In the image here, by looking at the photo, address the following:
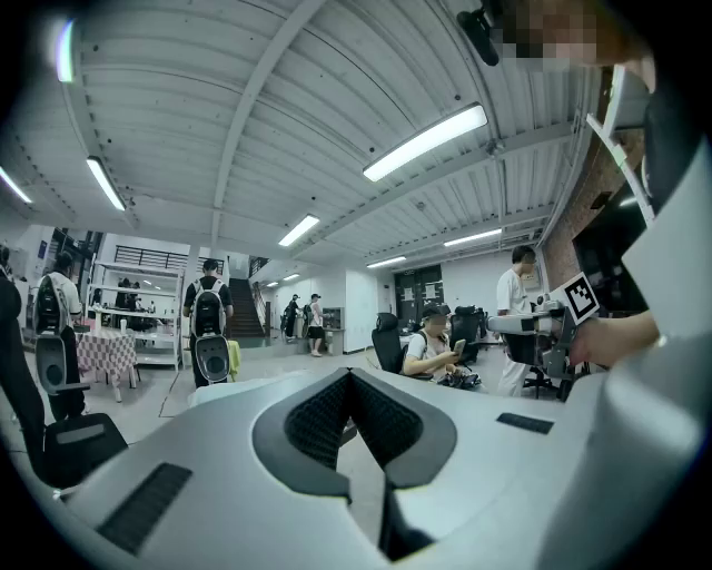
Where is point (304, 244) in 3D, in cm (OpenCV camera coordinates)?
(-119.9, -102.2, 406.1)

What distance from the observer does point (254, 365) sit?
3.161 m

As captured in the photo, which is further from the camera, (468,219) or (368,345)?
(368,345)

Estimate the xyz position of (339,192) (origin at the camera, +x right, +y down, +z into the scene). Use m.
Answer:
(-0.183, -1.406, 2.339)

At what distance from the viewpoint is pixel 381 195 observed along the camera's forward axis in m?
2.408

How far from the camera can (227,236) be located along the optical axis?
338.7cm

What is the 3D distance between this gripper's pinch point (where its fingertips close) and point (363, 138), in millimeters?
2127

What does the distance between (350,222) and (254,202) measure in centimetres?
168.6

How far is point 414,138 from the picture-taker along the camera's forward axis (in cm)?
108.3

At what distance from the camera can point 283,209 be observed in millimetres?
2688

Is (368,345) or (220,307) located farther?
(368,345)

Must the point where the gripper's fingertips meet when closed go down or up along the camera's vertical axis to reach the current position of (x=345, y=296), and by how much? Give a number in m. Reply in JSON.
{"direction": "down", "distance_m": 0.277}

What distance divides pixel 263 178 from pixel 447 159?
7.995ft

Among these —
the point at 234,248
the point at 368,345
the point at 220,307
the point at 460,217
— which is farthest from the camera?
the point at 368,345

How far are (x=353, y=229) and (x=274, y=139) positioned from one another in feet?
7.661

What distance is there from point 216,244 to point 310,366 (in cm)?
363.1

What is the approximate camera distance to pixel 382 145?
1550 mm

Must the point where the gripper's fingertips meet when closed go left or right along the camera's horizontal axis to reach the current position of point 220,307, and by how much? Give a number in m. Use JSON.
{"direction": "left", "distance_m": 1.344}

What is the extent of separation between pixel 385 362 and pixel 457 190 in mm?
2716

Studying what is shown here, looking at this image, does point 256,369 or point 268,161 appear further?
point 256,369

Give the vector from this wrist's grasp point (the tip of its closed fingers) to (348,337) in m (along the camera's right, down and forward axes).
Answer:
(-0.099, 1.417, 4.420)

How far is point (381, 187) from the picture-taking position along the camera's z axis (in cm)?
224.7

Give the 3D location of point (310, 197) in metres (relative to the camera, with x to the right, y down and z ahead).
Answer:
(-0.647, -1.380, 2.432)

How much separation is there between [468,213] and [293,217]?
341.5 cm

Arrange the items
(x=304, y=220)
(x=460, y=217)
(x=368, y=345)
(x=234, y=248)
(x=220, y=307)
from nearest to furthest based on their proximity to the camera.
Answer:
1. (x=220, y=307)
2. (x=304, y=220)
3. (x=460, y=217)
4. (x=234, y=248)
5. (x=368, y=345)

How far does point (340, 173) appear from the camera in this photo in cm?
196.8

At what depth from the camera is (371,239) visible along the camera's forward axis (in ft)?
13.254
